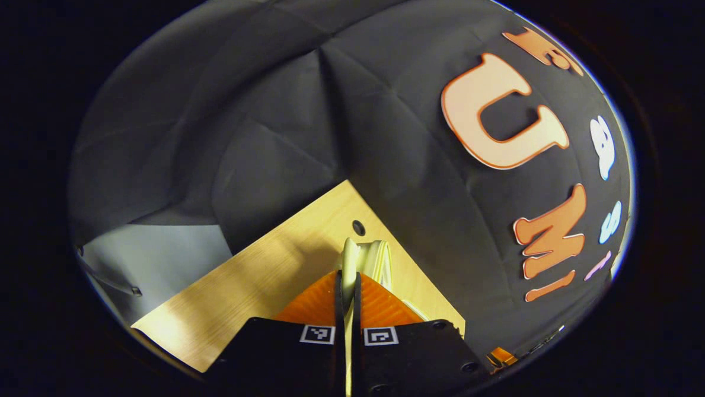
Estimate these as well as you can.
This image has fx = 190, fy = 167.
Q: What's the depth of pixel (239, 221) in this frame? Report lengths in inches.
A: 33.4 in.
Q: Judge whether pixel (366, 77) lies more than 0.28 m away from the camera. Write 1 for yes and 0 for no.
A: 1
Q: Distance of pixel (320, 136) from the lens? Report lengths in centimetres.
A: 65.3 cm.
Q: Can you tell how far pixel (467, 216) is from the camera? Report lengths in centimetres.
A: 53.9 cm.
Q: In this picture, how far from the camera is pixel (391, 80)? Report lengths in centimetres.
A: 45.0 cm.
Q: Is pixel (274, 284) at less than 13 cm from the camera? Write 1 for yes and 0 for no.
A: 0
